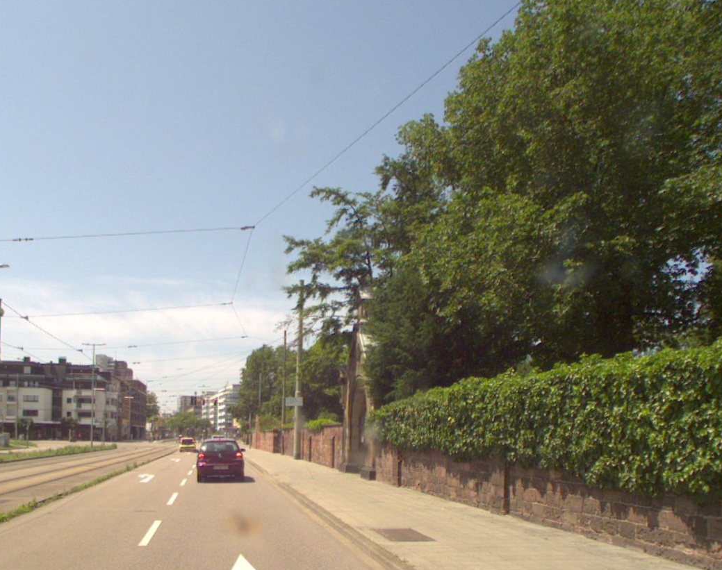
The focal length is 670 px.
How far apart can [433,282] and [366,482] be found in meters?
6.01

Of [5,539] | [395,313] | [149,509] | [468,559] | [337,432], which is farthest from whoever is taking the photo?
[337,432]

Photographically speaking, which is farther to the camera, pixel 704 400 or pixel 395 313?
pixel 395 313

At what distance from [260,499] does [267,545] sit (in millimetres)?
6742

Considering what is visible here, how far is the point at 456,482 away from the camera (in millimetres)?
14539

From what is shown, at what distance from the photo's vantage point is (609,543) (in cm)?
879

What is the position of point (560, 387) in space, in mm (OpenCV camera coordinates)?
(2716, 1465, 10067)

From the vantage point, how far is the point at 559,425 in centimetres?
1013

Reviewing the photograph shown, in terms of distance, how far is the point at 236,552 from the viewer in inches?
318

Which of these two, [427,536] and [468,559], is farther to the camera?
[427,536]

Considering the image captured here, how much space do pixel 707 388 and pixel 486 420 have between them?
5334 millimetres

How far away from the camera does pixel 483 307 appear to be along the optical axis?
15793 mm

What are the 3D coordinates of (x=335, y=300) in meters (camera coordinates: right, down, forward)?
(-1.14, 0.63, 27.42)

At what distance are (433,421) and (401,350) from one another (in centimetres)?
386

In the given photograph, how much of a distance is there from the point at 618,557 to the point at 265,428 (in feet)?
189

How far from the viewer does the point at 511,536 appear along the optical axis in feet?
30.6

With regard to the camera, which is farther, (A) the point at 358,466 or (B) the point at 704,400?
(A) the point at 358,466

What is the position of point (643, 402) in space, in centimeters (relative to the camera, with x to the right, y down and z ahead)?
(315, 137, 834)

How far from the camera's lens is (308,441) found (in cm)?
3739

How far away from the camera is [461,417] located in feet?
44.8

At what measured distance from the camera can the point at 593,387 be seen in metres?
9.28

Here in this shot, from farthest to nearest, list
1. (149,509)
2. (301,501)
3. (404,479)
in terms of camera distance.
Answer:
(404,479)
(301,501)
(149,509)

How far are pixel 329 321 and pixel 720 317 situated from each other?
19215mm
